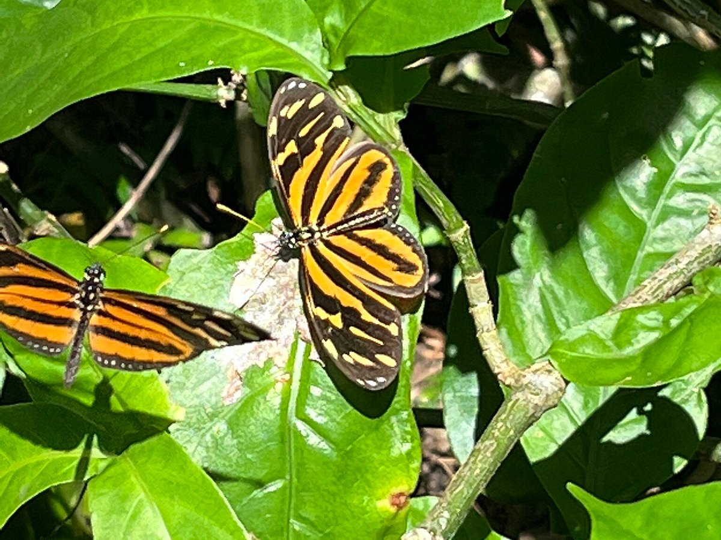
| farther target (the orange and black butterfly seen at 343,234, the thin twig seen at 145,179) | The thin twig. |
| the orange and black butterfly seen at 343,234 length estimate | 68 mm. |
